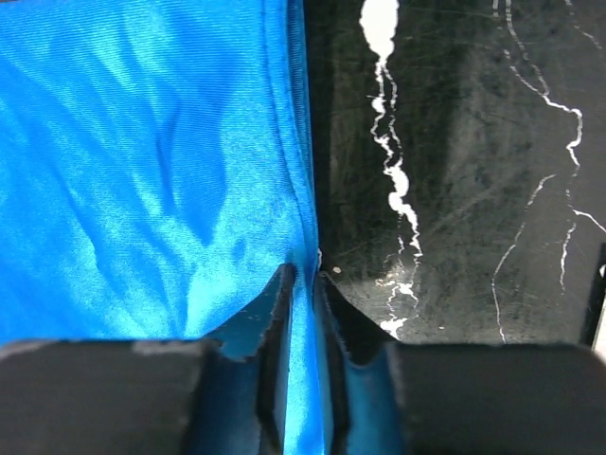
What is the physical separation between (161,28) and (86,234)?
9.1cm

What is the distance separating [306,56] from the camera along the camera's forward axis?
118 mm

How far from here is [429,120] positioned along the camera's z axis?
12.0 centimetres

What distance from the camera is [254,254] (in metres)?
0.15

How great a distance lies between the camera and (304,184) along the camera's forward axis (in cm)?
13.3

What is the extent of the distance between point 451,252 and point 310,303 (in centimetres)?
5.9

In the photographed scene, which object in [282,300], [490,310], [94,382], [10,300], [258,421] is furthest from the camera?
[10,300]

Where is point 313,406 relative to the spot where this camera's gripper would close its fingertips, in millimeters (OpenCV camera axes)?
(5, 64, 27)

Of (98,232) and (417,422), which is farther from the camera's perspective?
(98,232)

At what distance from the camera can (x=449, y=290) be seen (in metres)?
0.14

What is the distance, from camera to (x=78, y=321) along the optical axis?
182mm

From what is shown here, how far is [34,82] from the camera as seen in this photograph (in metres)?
0.13

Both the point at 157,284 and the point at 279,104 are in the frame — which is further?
the point at 157,284

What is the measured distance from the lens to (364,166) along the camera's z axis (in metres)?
0.13

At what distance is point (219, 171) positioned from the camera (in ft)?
0.45

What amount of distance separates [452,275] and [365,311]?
3.8 centimetres

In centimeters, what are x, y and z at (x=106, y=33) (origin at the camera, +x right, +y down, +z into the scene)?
(-6.7, -6.6, 12.2)

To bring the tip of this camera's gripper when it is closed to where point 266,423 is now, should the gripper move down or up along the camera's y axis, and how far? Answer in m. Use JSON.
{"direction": "down", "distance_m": 0.023}

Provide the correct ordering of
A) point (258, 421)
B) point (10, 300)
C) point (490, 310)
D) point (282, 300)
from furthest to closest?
point (10, 300)
point (490, 310)
point (282, 300)
point (258, 421)

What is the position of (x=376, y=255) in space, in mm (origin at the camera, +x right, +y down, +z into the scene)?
(27, 9, 143)

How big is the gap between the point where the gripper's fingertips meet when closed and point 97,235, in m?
0.09

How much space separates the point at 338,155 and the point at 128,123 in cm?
7.7

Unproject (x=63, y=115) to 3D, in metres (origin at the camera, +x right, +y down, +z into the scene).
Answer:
(-0.090, -0.043, 0.136)

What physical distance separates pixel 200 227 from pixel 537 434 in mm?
135

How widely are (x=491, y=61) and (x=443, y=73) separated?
0.01 metres

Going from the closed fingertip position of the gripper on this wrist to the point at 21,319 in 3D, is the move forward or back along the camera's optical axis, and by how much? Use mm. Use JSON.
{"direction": "forward", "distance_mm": 36}

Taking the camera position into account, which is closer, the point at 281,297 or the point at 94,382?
the point at 94,382
